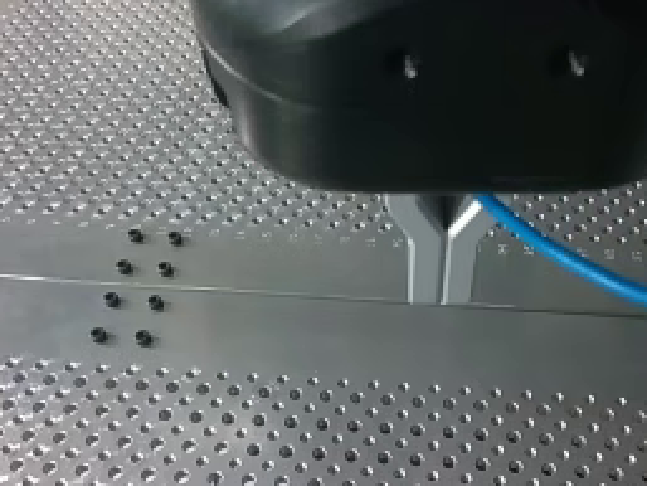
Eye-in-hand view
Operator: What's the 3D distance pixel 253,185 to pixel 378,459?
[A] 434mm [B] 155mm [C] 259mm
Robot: [C] 259mm
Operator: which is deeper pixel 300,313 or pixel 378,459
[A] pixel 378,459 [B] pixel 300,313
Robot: [B] pixel 300,313
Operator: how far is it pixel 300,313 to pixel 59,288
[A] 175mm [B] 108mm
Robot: [A] 175mm
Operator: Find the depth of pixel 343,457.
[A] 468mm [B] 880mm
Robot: [A] 468mm
